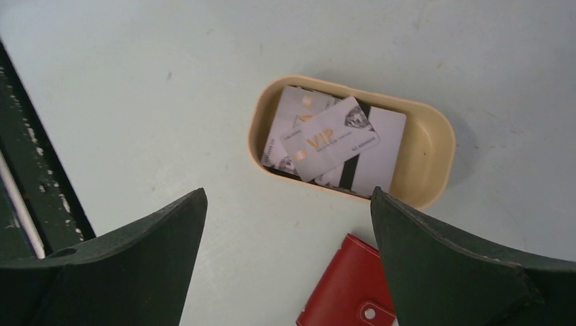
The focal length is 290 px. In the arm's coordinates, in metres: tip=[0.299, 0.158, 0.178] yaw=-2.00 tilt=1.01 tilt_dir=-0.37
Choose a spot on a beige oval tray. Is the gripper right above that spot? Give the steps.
Beige oval tray: at (428, 139)
Spot straight below the gripper: (304, 197)
Error right in the picture ≈ 0.128 m
Error up in the picture ≈ 0.057 m
Picture right, in the arm's axes = (cos(yaw), sin(yaw)) = (cos(-2.00), sin(-2.00)) = (-0.416, -0.909)
Picture up, in the arm's axes = (-sin(yaw), cos(yaw)) = (0.909, -0.416)
Move = error right · picture right + error up · picture up = 0.128 · (-0.416, -0.909) + 0.057 · (0.909, -0.416) = (-0.001, -0.140) m
New position = tip + move = (0.299, 0.158) + (-0.001, -0.140) = (0.298, 0.018) m
Length of the move = √((-0.001)² + (-0.140)²) = 0.140 m
Lined up (within 0.02 m)? 0.140 ≥ 0.02, so no
